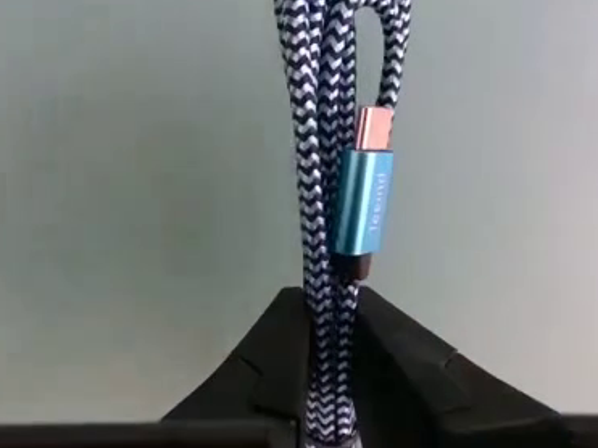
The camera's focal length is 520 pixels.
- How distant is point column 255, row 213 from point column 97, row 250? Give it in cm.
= 3.9
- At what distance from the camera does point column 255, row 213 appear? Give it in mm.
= 126
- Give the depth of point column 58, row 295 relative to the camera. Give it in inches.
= 4.8
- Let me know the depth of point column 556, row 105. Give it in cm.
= 13.4
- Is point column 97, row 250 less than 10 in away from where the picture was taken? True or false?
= True.
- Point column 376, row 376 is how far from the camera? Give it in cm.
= 7.7
